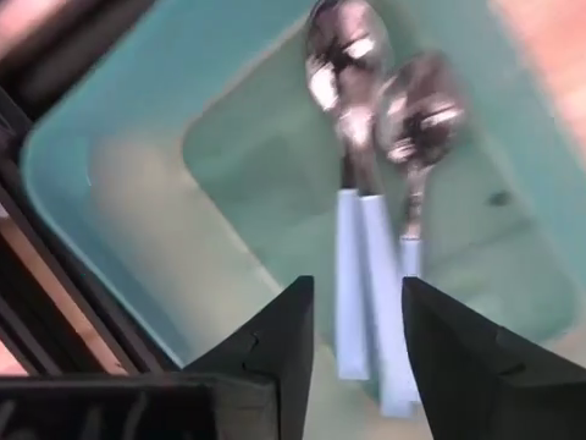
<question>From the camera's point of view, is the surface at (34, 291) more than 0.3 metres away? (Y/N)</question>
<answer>N</answer>
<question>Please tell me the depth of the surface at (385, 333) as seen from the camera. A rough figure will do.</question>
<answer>0.17 metres</answer>
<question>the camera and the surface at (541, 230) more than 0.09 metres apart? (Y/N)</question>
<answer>Y</answer>
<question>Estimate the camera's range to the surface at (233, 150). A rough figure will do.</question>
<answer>0.17 metres</answer>
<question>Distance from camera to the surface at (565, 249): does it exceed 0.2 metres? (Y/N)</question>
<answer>N</answer>
